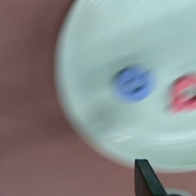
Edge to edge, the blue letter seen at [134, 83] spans 3cm.
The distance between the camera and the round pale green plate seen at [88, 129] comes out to 22cm.
